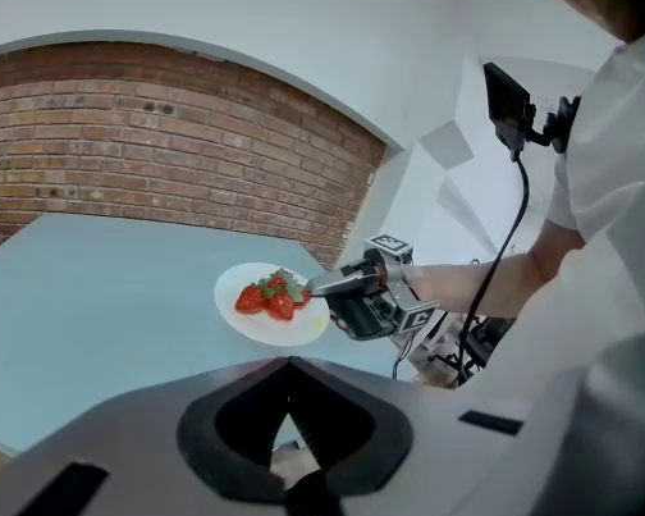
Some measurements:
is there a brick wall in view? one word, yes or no Yes
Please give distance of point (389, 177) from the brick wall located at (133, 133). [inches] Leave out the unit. 45.2
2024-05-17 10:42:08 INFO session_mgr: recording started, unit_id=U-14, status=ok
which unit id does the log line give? The unit id in the log is U-14.
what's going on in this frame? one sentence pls A person with a hand-held gripper device is reaching toward a white plate of strawberries on a light blue table, with a brick wall behind it.
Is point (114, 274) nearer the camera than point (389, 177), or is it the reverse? point (114, 274)
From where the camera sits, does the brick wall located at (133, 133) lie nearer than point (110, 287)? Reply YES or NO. NO
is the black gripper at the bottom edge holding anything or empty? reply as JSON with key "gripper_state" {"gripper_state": "empty"}
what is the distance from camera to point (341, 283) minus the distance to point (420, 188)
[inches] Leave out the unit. -30.2
